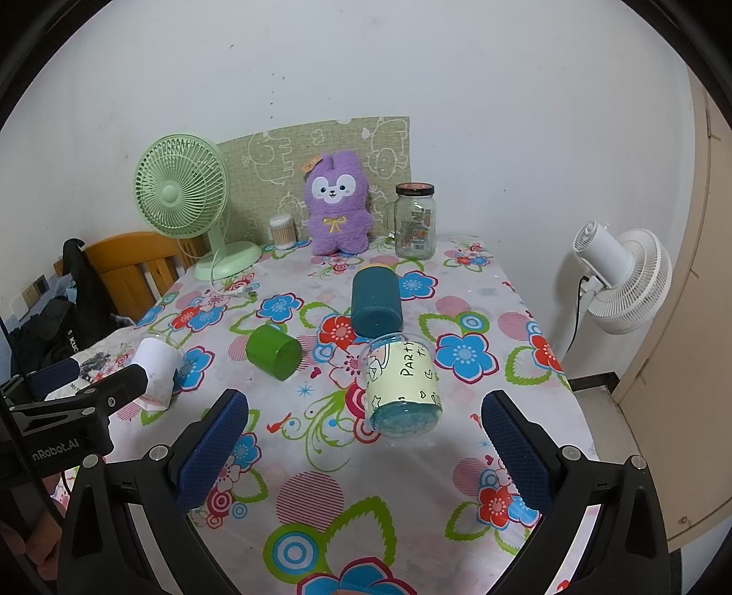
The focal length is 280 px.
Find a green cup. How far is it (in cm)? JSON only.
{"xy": [273, 353], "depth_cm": 28.9}
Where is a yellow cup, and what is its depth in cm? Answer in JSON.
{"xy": [403, 389], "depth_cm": 21.3}
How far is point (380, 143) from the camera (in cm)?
53.8
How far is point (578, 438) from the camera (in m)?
0.203
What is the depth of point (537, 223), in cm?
60.7
